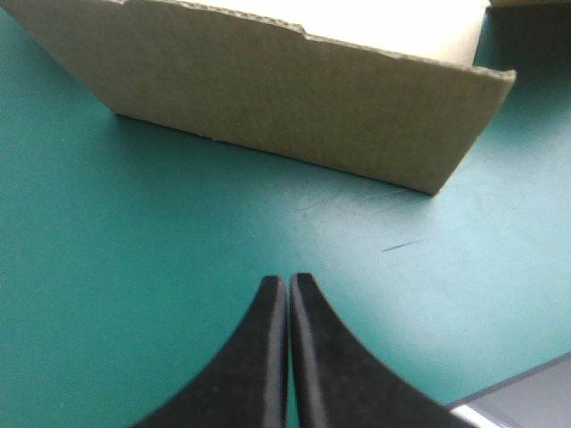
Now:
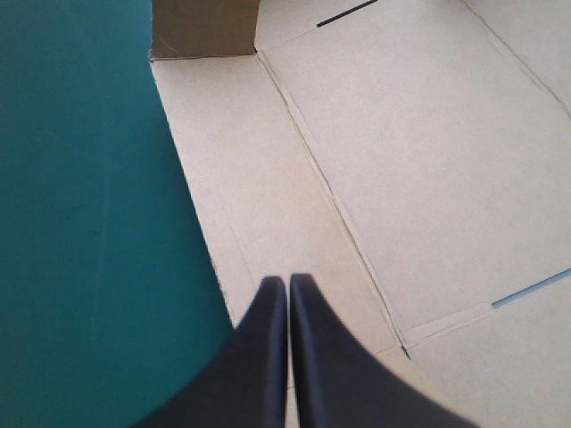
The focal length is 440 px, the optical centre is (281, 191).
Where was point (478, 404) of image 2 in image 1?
[487, 337]
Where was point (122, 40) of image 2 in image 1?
out of view
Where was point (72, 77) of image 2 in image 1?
out of view
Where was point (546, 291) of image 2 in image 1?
out of view
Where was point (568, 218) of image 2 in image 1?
out of view
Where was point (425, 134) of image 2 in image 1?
out of view
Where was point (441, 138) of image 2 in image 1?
out of view
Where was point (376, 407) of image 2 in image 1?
on the gripper
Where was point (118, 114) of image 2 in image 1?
out of view
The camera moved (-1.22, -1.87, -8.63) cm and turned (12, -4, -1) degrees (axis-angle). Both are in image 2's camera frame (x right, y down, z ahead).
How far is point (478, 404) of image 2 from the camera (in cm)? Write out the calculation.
In image 1: (487, 337)
Lens distortion: small
Without the rotation = (487, 337) rotated by (-12, 4, 1) degrees = (546, 462)
Shift in x = 546 - 478 = 68 px
Pixels from centre = 546 - 281 = 265 px
Depth = (focal length * move right - pixels from centre * move ahead) / shift = (440 * (-1.22) - 265 * (-8.63)) / 68 = (-536.8 - (-2286.95)) / 68 = 1750.15 / 68 = 25.7 cm
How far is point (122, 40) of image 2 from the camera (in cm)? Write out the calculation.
In image 1: out of view, so can't triangulate
Depth by eye ~ 43.7 cm
